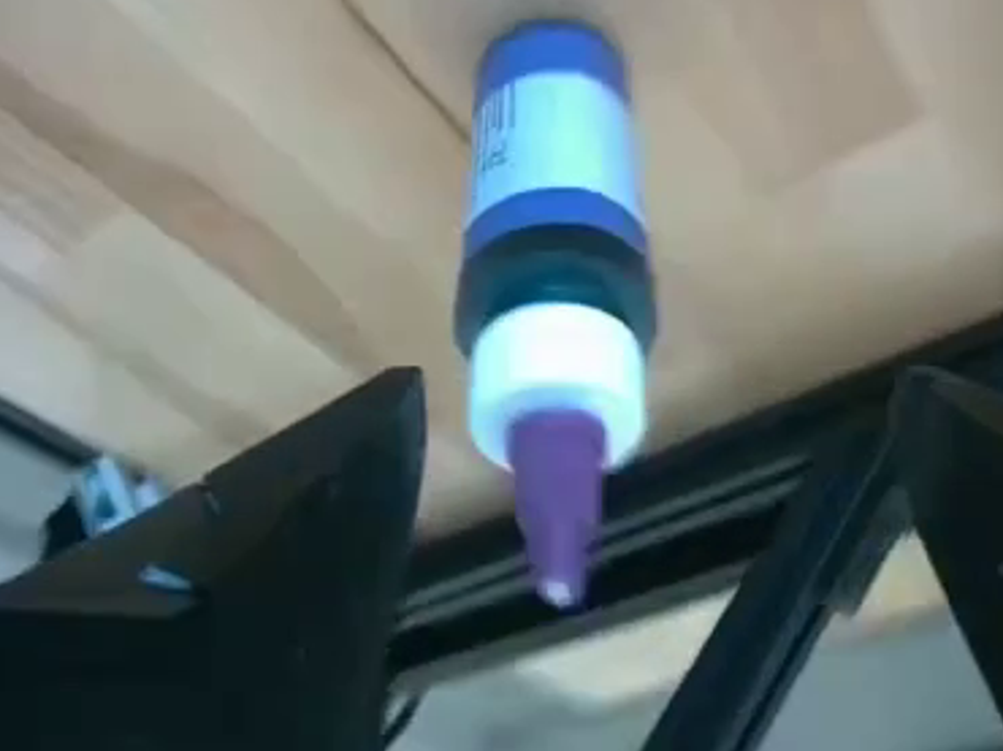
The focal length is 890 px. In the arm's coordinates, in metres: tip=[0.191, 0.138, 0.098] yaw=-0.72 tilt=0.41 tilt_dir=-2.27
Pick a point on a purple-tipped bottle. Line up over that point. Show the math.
Purple-tipped bottle: pixel (557, 299)
Spot straight below the gripper: (646, 3)
Offset right in the picture ≈ -0.017 m
Offset up in the picture ≈ -0.004 m
Picture right, in the arm's axes = (cos(yaw), sin(yaw)) = (cos(-0.72), sin(-0.72)) = (0.752, -0.659)
Picture up, in the arm's axes = (-sin(yaw), cos(yaw)) = (0.659, 0.752)
Move = offset right * picture right + offset up * picture up = -0.017 * (0.752, -0.659) + (-0.004) * (0.659, 0.752) = (-0.015, 0.008) m
Goal = tip + move = (0.191, 0.138) + (-0.015, 0.008) = (0.176, 0.146) m
Distance to move = sqrt((-0.015)^2 + 0.008^2) = 0.017 m
Lined up to begin with (within 0.02 m)? 0.017 < 0.02, so yes
